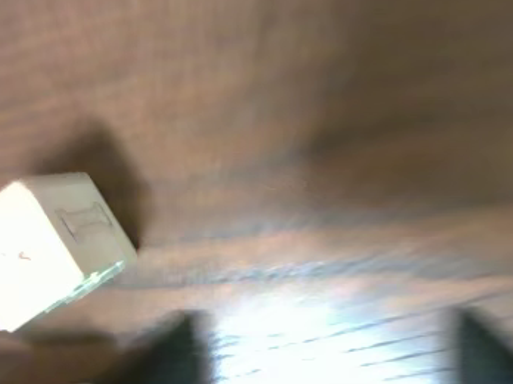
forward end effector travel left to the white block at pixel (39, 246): 1.3 inches.
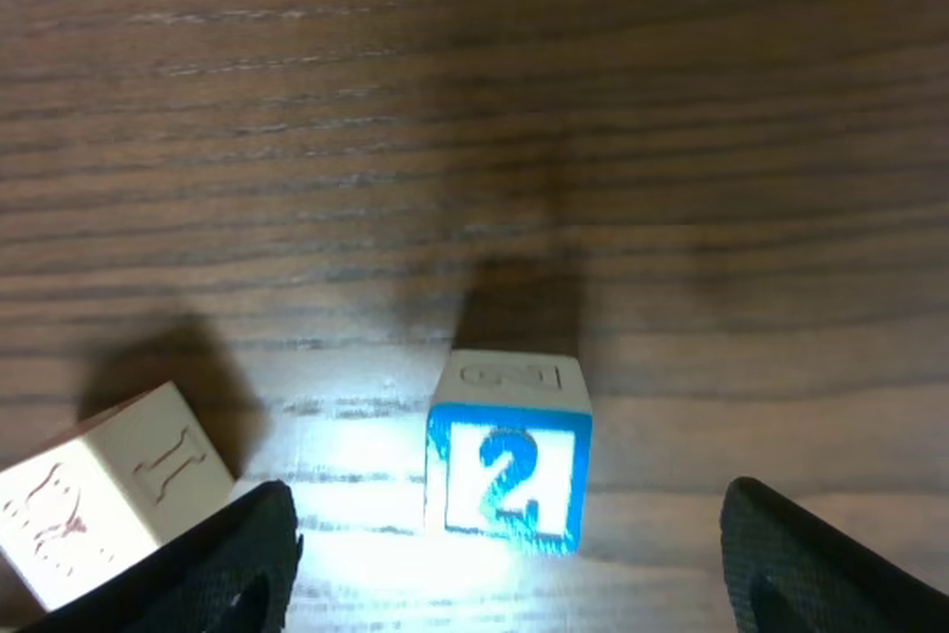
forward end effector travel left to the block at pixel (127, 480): 0.6 inches.
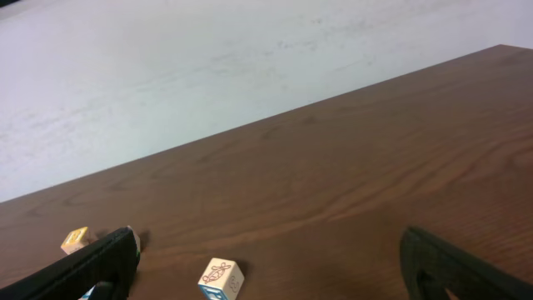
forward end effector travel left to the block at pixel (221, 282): 4.2 inches.
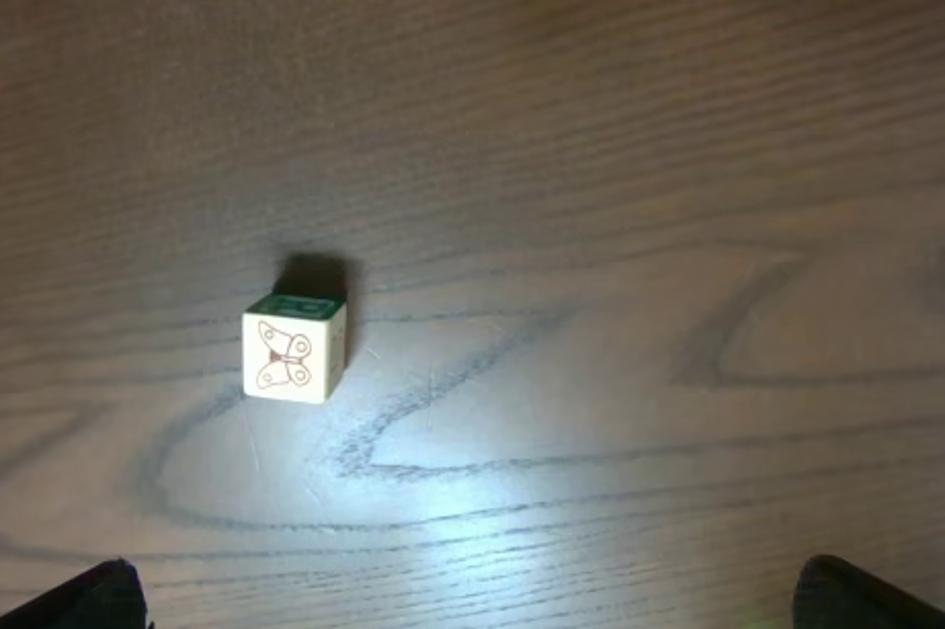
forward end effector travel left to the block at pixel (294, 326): 5.4 inches.
